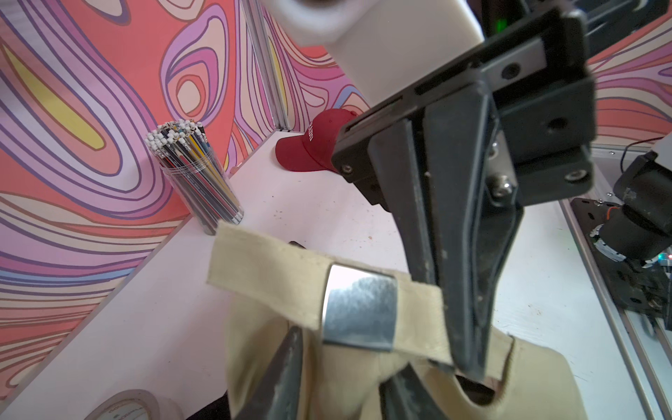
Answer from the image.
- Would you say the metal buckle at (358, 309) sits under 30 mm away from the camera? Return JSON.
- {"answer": false}
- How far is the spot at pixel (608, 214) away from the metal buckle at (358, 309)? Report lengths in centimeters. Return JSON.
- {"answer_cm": 53.8}
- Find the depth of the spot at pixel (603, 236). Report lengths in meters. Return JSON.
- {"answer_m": 0.349}
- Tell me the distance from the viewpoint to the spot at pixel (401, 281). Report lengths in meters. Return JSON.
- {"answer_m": 0.067}
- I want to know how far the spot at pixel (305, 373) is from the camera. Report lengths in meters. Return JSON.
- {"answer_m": 0.084}
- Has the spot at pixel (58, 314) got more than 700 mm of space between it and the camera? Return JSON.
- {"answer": false}
